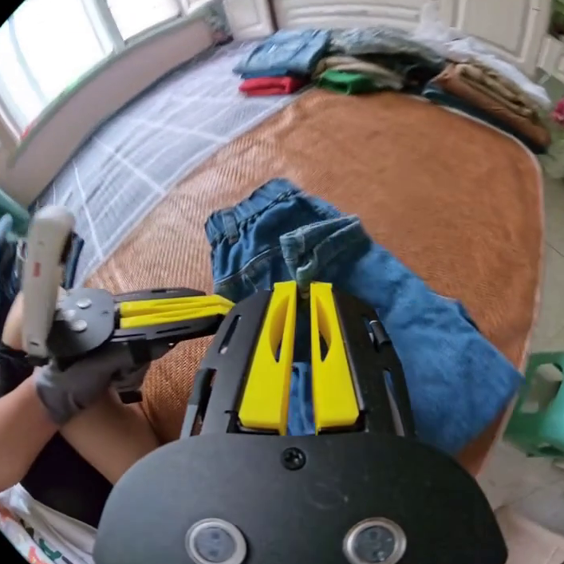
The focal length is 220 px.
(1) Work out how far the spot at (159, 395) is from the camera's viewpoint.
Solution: about 26.1 cm
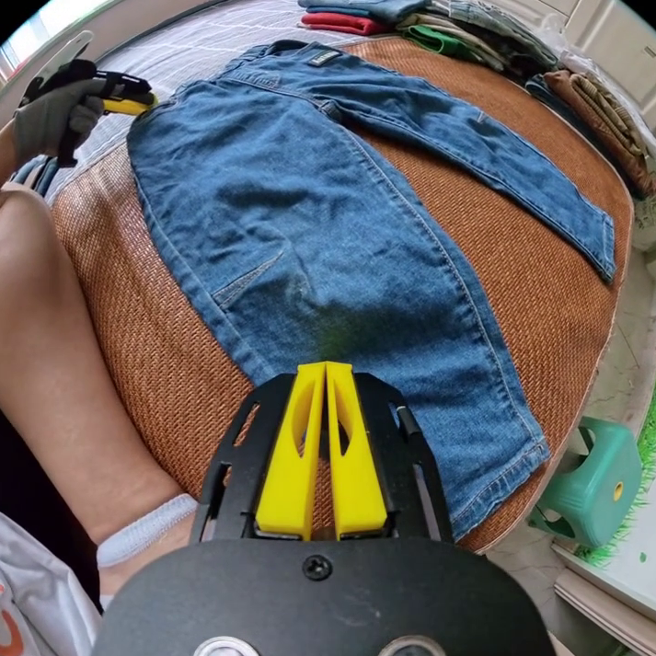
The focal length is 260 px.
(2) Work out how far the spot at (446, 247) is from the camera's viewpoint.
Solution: about 19.7 cm
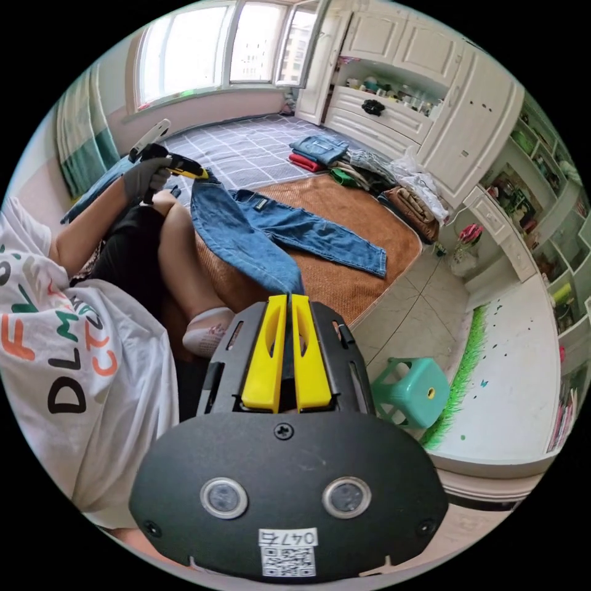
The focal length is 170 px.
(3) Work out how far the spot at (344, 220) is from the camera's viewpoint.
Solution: about 68.5 cm
